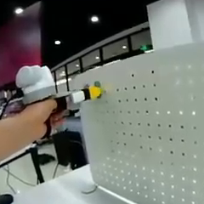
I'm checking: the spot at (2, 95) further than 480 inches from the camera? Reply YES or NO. NO
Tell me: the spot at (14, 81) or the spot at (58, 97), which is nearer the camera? spot at (58, 97)
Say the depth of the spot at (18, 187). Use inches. 91.8
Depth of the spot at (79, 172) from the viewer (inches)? 27.7
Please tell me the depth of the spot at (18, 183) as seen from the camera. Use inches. 97.8
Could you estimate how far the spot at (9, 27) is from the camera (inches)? 30.1
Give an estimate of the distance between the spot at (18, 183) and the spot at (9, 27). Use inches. 100.3
